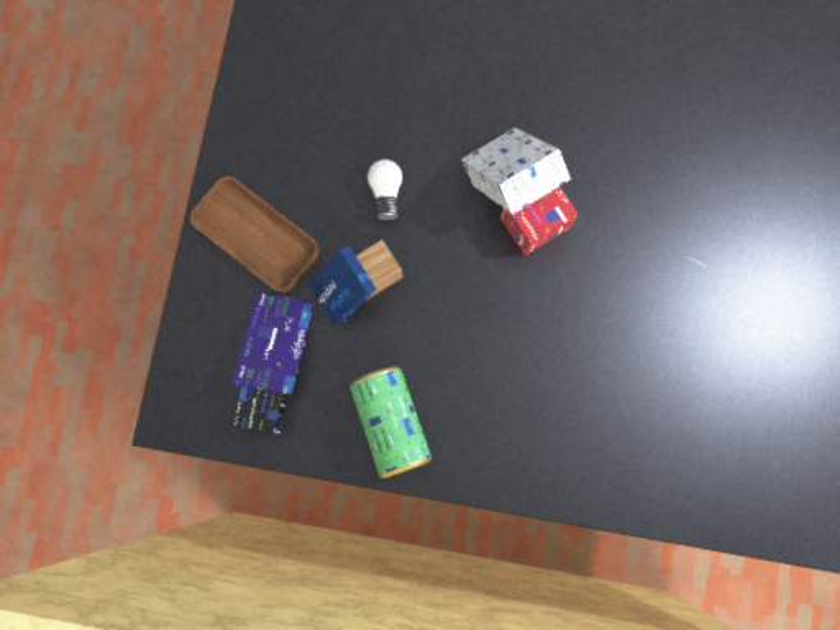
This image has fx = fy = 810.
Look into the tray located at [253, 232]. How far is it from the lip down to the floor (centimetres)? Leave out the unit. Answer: 1.3
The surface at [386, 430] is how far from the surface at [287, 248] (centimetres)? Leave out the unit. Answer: 27.9
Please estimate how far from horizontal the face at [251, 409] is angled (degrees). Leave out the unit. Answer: 0
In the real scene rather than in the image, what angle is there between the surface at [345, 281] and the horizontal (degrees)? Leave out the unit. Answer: 50
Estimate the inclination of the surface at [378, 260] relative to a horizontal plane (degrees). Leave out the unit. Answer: 0
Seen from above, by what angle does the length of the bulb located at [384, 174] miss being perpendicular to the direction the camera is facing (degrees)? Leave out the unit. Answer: 86
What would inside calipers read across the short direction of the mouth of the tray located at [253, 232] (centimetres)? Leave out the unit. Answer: 7.7
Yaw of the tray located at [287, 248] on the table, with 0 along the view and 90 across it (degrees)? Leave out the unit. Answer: 47
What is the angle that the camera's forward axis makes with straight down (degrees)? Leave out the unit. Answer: 10
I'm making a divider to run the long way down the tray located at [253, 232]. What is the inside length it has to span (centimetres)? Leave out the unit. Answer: 16.0
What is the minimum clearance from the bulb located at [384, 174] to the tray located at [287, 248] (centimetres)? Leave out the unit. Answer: 8.6
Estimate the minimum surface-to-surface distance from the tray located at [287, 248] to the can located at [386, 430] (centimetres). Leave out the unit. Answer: 14.9
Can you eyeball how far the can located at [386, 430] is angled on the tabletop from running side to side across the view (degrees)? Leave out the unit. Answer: 71
